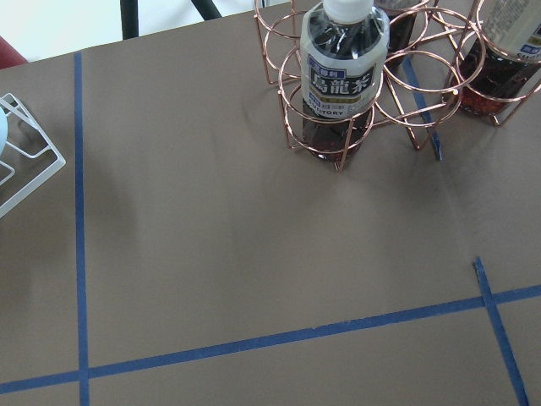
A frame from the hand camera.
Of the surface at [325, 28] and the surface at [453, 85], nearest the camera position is the surface at [325, 28].
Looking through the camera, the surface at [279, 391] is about 366 mm away.
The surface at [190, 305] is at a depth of 398 mm.
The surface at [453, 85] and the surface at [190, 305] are 364 mm apart.
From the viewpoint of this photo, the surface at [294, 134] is 433 mm away.
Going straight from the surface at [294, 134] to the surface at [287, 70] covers 87 mm.
